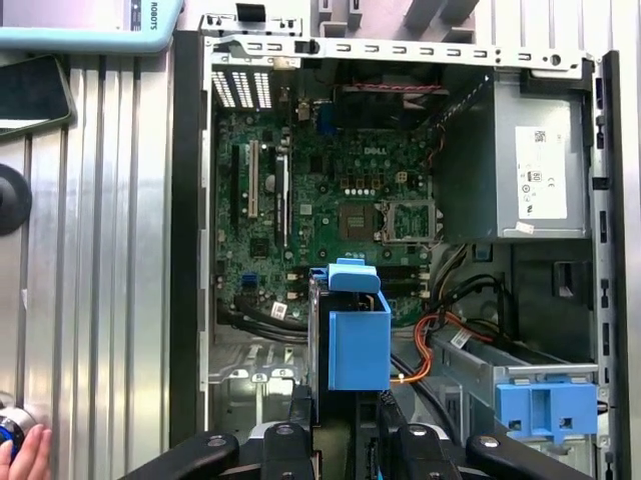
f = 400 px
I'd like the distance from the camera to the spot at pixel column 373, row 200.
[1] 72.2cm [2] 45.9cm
[2] 45.9cm
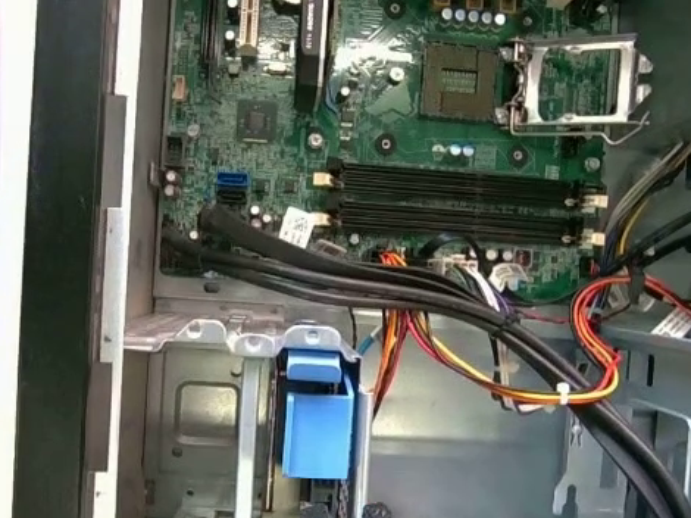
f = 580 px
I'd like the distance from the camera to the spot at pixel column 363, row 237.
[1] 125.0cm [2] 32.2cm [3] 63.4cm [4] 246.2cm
[2] 32.2cm
